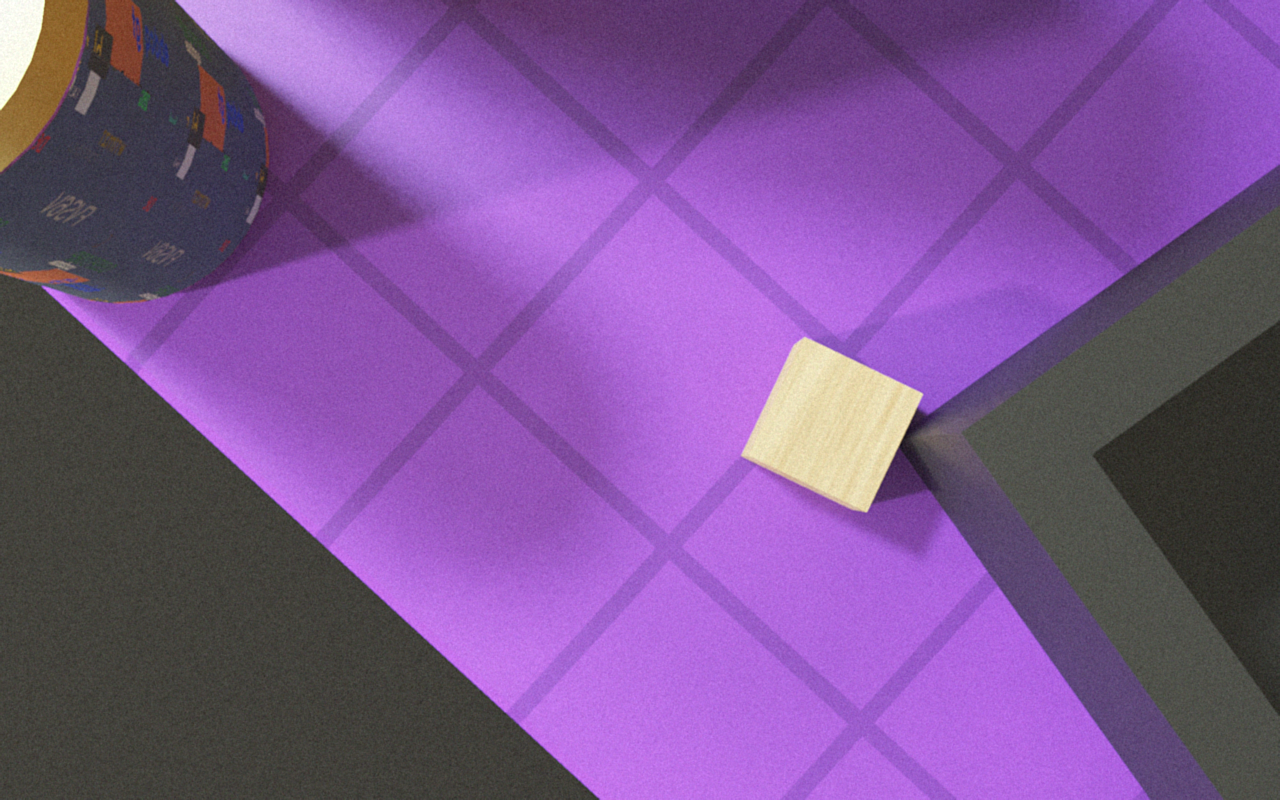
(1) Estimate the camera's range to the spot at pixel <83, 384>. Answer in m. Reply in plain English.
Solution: I'd estimate 1.143 meters.
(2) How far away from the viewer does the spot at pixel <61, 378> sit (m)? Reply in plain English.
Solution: The depth is 1.143 meters.
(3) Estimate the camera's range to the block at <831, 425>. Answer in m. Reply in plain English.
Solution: It's about 0.351 meters away.
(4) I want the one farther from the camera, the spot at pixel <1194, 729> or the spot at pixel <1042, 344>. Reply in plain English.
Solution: The spot at pixel <1042, 344> is further.
